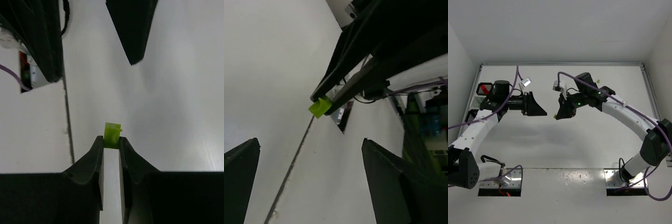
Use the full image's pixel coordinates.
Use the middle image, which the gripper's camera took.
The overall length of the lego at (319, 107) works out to 0.021 meters.
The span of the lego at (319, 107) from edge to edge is 0.013 meters.
